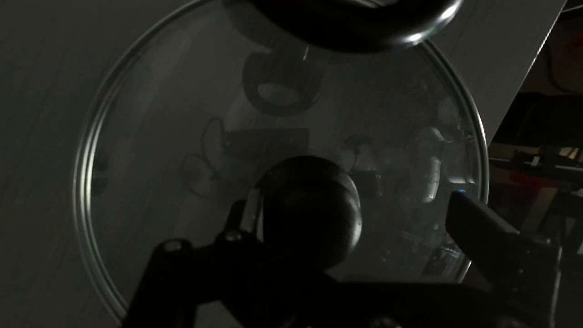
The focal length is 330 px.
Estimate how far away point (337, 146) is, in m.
0.216
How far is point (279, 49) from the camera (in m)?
0.205
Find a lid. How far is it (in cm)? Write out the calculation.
Location: (225, 98)
Edges: (75, 169), (480, 123)
Apparent span = sqrt((480 - 75)^2 + (169 - 123)^2) = 408 px
Actual span ≈ 24.4 cm
Depth = focal length * actual span / apparent span = 330 * 24.4 / 408 = 19.7 cm
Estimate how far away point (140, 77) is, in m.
0.196
